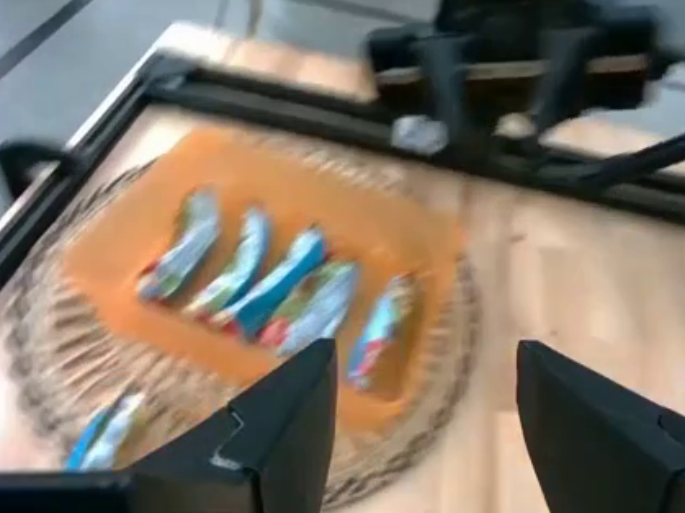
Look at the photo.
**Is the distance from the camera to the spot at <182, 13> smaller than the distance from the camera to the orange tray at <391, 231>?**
no

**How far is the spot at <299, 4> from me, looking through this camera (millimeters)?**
approximately 2664mm

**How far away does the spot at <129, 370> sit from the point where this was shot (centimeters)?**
approximately 39.6cm

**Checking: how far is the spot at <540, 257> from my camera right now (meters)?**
approximately 0.524m

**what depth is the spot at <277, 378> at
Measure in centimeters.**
approximately 8.5cm

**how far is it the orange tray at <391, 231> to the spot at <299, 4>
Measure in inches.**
approximately 99.1in

